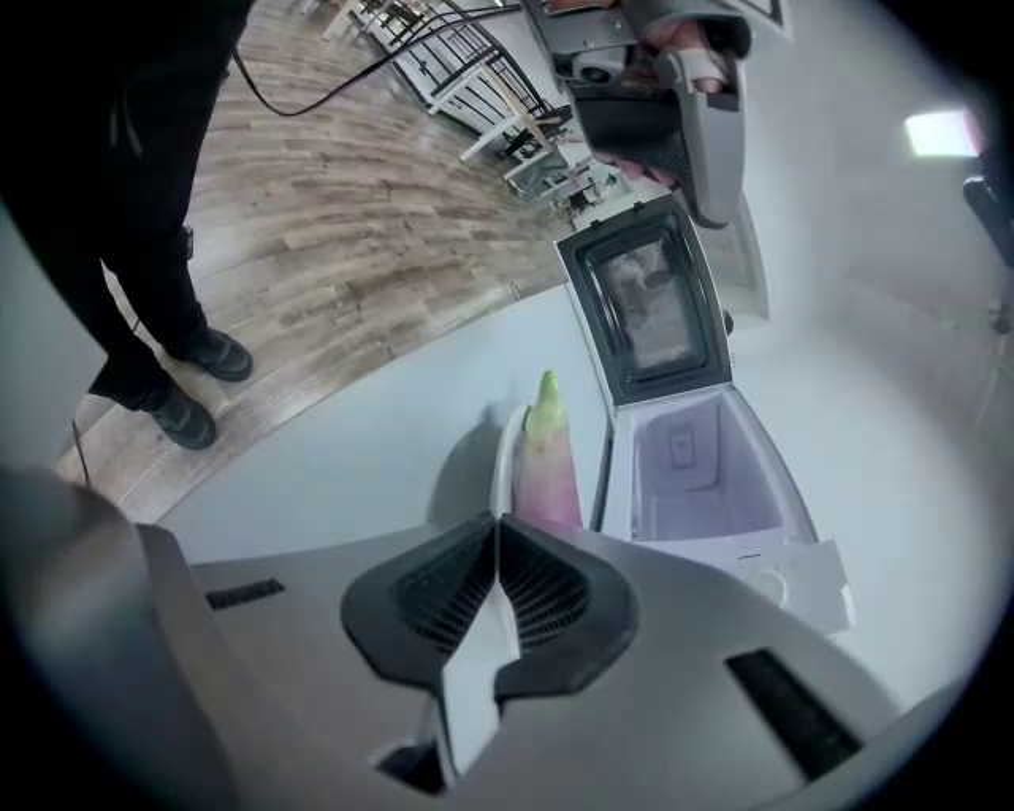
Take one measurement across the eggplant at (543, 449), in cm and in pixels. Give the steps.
Real size ≈ 3.2 cm
Edge pixels: (515, 449), (571, 449)
Apparent size = 571 - 515 = 56 px
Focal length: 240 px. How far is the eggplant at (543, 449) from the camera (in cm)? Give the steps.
Depth = focal length · real size / apparent size = 240 · 3.2 / 56 = 13.7 cm
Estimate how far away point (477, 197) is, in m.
1.971
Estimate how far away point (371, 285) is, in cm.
93.8
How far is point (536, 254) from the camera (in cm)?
292.3
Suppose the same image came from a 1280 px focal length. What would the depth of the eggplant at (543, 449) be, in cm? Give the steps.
Depth = focal length · real size / apparent size = 1280 · 3.2 / 56 = 73.1 cm
